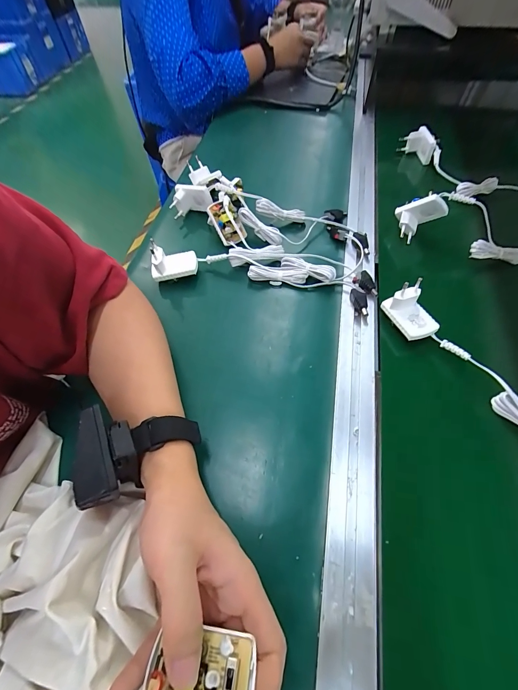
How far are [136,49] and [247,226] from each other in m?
0.79

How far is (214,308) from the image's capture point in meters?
0.39

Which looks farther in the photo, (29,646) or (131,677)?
(29,646)

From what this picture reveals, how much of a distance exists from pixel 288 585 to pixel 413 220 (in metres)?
0.45

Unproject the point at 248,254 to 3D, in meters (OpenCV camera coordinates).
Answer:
(-0.014, -0.122, 0.417)

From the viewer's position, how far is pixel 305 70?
807 mm

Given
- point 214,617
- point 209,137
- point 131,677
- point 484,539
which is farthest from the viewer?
point 209,137

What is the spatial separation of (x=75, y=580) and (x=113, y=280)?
0.24 meters

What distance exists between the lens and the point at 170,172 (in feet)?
3.50

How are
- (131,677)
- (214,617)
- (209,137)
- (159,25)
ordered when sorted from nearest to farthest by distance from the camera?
(131,677) < (214,617) < (159,25) < (209,137)

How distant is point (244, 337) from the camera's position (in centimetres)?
36.7

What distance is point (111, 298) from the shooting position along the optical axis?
1.011 feet

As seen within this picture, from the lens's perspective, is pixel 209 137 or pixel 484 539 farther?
pixel 209 137

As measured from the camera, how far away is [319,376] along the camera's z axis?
1.104ft

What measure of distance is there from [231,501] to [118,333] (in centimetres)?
18.5

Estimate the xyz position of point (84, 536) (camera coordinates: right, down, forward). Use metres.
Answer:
(-0.124, 0.136, 0.220)

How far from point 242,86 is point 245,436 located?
0.80 meters

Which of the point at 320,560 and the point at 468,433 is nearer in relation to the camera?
the point at 320,560

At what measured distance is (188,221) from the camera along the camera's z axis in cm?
50.5

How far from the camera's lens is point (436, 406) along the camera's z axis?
400 millimetres

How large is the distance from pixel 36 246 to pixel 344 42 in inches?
36.56

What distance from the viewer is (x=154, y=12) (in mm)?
655

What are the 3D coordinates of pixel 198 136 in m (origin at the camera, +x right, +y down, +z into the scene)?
(-0.173, -0.597, 0.886)
